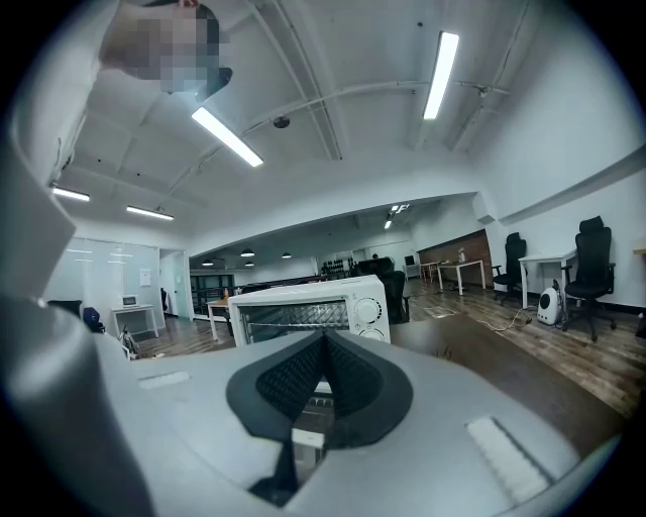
The surface at column 216, row 214 sits three hundred seventy centimetres from the camera.
Measured from the camera, the surface at column 196, row 321 sits behind the surface at column 408, row 342 by three hundred eight centimetres.
The direct distance between the surface at column 198, row 335 and the surface at column 196, row 321 works out to one hundred fifty-five centimetres.
